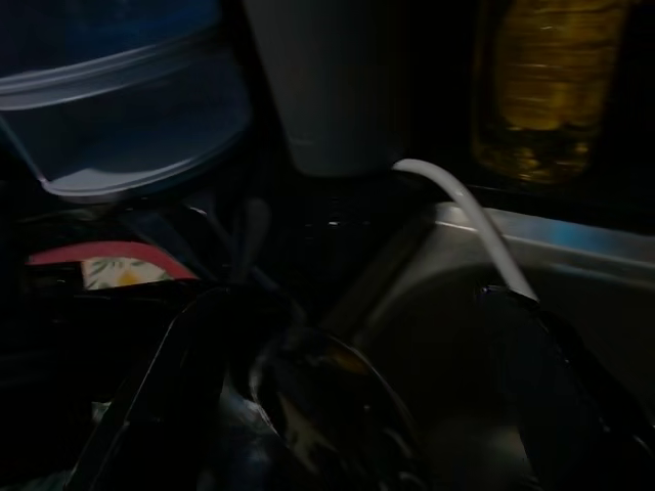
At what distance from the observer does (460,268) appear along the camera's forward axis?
0.936ft

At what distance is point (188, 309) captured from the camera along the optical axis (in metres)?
0.090

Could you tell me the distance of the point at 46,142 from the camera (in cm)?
41.9

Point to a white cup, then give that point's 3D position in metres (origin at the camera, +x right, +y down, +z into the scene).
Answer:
(334, 86), at (0.007, -0.111, 0.304)

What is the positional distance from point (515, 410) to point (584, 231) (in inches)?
8.74

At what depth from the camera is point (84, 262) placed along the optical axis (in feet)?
0.868

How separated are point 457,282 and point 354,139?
13.3cm

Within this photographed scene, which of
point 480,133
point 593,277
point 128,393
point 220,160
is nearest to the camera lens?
point 128,393

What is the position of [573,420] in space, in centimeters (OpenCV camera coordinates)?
(4.2, 3.1, 6.9)

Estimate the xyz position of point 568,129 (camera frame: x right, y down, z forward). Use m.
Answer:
(0.164, -0.073, 0.278)

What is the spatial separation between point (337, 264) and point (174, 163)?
0.732ft

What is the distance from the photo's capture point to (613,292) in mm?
254

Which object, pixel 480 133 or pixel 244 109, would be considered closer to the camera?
pixel 480 133

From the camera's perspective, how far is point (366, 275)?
0.267 meters

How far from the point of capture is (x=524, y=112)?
29.2 cm

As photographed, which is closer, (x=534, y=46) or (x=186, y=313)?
(x=186, y=313)

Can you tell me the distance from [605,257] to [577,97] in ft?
0.340

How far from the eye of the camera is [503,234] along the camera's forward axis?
0.947ft
